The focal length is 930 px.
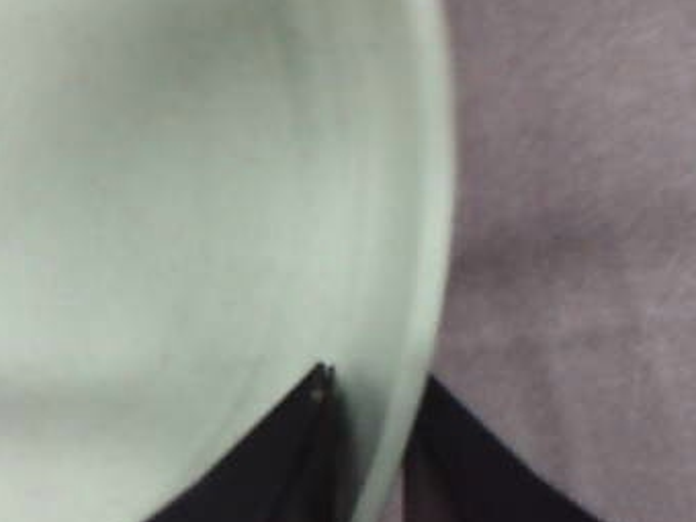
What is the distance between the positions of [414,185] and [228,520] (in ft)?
0.250

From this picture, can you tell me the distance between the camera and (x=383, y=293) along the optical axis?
14.3cm

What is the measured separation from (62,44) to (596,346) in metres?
0.211

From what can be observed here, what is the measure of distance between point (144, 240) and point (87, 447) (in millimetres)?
37

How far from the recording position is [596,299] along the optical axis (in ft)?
0.995

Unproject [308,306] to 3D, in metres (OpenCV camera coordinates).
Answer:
(-0.006, 0.007, 0.148)

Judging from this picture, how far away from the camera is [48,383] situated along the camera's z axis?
0.163m

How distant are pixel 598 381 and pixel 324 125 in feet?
0.627

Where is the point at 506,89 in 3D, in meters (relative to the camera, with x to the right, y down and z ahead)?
(0.052, -0.057, 0.303)

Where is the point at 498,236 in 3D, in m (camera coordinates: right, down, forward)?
(0.051, -0.008, 0.315)

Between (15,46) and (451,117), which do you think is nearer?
(15,46)

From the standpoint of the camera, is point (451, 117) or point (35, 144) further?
point (451, 117)

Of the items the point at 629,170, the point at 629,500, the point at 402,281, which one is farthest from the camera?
the point at 629,500

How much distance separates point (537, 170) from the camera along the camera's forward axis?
0.998 feet

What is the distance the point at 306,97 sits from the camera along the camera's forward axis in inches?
5.93

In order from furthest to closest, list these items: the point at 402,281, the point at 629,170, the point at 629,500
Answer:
the point at 629,500, the point at 629,170, the point at 402,281

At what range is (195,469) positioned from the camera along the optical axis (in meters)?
0.155

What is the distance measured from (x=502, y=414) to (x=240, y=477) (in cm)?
24.2

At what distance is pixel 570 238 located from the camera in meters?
0.303

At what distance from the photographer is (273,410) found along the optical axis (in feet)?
0.377

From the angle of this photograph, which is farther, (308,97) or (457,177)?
(457,177)

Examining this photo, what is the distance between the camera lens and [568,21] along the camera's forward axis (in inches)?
11.38

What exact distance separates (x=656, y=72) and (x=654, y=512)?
14.3cm
